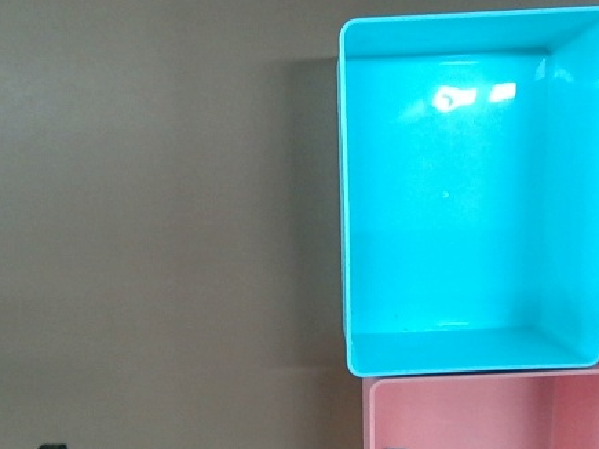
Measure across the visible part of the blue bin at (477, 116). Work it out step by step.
Physical size ≈ 31.8 cm
Edges: (479, 12), (488, 370)
Apparent size = √((488 - 479)² + (370 - 12)²) = 358 px
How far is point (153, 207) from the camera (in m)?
0.58
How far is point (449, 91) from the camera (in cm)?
55.1
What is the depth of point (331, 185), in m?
0.57
